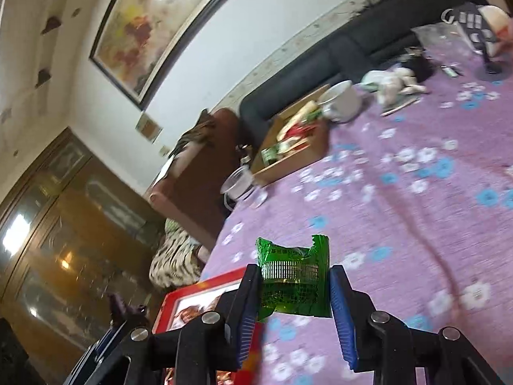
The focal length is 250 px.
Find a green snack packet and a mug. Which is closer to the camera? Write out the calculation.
Green snack packet: pixel (294, 272), depth ≈ 11.6 cm
Mug: pixel (341, 104), depth ≈ 45.4 cm
Compare the depths: 11.6 < 45.4
Closer to the camera: green snack packet
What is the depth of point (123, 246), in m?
2.591
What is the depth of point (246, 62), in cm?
155.2
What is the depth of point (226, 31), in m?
1.371
